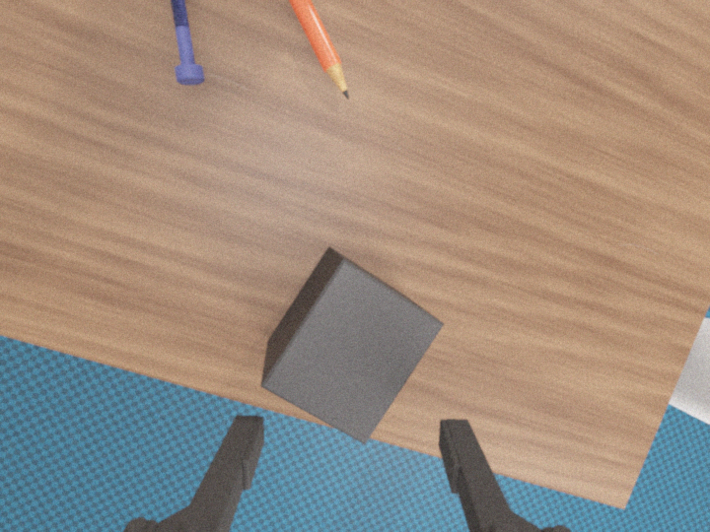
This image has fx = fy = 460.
Of the bolt located at <185, 47> and the block located at <346, 346>, the shallower in depth is the block.
The distance from the camera to the spot at pixel <112, 335> is 21 cm.
The spot at pixel <404, 494> lies at roughly 98 cm from the camera.
The spot at pixel <222, 45> has a depth from the camera of 20 cm.
In terms of distance to the camera, between the spot at pixel <568, 516> and the spot at pixel <307, 208> the larger belongs to the spot at pixel <568, 516>.
The distance between the lens and the spot at pixel <637, 68> is 23 cm.
The spot at pixel <269, 313> sits 22 cm from the camera.
